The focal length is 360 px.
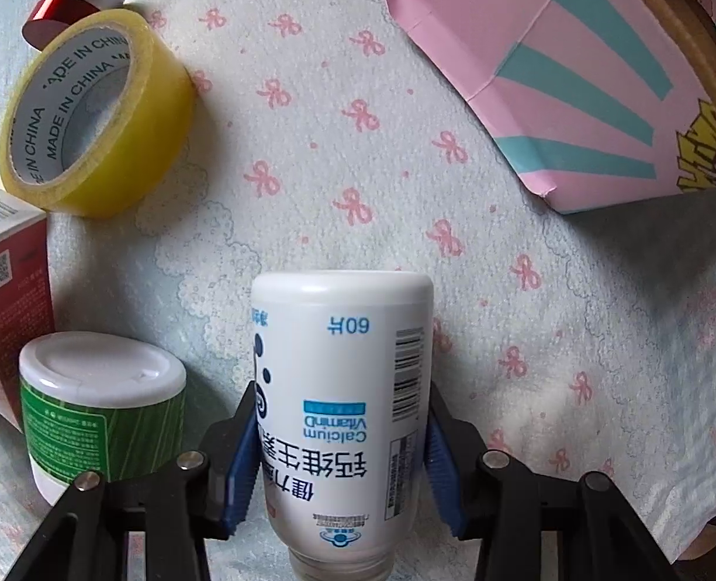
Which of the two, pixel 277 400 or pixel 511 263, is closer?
pixel 277 400

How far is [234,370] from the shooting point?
0.141 metres

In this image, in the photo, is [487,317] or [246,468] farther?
[487,317]

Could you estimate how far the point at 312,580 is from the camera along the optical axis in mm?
86

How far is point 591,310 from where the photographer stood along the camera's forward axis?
0.494ft

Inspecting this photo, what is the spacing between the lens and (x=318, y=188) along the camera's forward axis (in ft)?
0.466

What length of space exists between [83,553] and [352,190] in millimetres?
146

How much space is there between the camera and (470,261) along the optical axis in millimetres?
146

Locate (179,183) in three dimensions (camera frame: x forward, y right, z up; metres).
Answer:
(0.138, -0.077, 0.047)

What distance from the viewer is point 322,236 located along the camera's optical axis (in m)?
0.143

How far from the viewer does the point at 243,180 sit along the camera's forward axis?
0.459 feet

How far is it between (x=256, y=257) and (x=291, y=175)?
0.037 m

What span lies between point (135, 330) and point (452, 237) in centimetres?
14.5

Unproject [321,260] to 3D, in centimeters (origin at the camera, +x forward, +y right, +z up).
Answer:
(14.3, -1.5, 1.2)

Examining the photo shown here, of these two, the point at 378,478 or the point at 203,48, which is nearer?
the point at 378,478

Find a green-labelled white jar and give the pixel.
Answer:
(99,404)

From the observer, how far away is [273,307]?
81mm

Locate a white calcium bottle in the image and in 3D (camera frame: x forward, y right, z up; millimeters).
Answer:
[342,404], at (78, -3, -26)

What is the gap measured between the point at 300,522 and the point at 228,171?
133 mm
